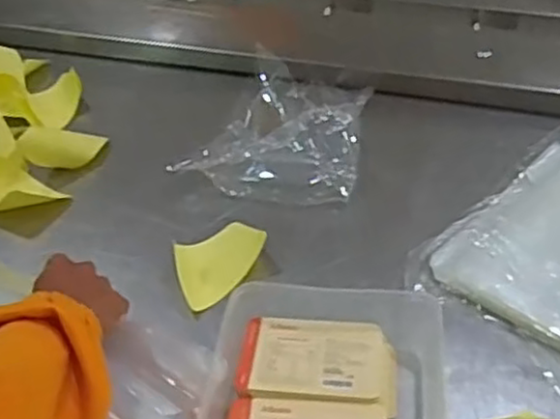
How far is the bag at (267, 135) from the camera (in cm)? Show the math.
Edge pixels: (167, 170), (372, 89)
True size ≈ 29.0 cm
Size in pixels = √((372 − 167)² + (170 − 89)²) = 220 px
Focal length ≈ 720 px
Distance from the camera = focal length × true size ÷ size in pixels = 720 × 29.0 ÷ 220 = 94.9 cm
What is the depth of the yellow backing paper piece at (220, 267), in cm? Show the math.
Edge pixels: (175, 270), (267, 237)
True size ≈ 10.4 cm
Size in pixels = √((267 − 175)² + (270 − 237)²) = 98 px
Distance from the camera = focal length × true size ÷ size in pixels = 720 × 10.4 ÷ 98 = 76.4 cm
